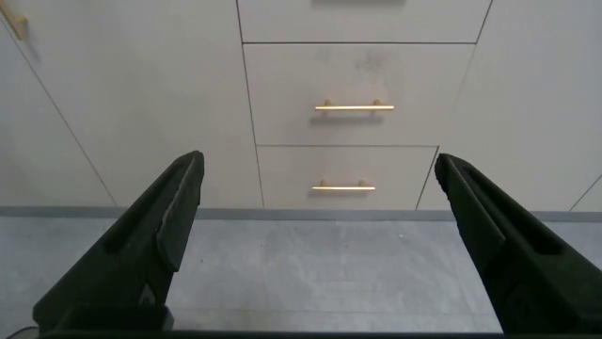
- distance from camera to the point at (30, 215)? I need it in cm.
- Around 92.3 centimeters.
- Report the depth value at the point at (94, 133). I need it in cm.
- Roughly 70.2 centimeters.
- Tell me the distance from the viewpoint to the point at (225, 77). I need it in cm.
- Estimated at 60.4 centimeters.
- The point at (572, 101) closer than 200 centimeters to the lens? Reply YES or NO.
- YES
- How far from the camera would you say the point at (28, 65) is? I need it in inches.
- Roughly 23.1 inches from the viewpoint.
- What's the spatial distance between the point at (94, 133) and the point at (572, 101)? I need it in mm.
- I get 1045 millimeters.
